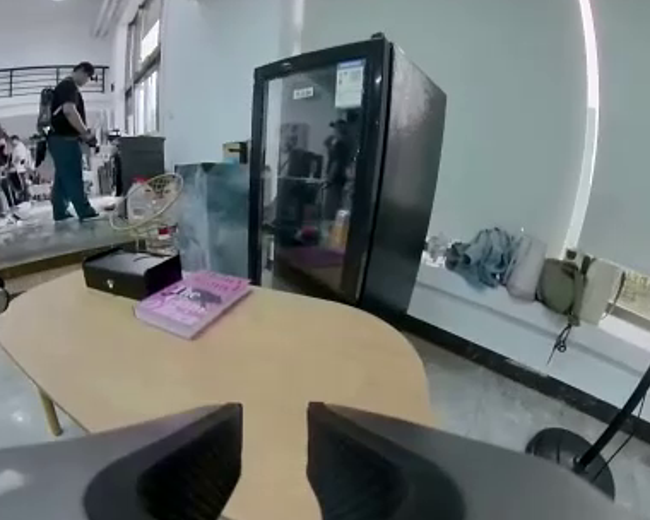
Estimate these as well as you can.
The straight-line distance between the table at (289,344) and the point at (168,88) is 369.7 cm.
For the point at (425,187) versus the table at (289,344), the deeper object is the point at (425,187).
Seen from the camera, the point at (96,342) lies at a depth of 34.8 cm.
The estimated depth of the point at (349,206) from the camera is 61.3 cm.
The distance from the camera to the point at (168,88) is 259.8 cm.
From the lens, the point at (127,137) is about 201.8 cm away.
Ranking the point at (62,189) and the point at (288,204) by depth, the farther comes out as the point at (62,189).
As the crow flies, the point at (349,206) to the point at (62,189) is 309.8 cm.
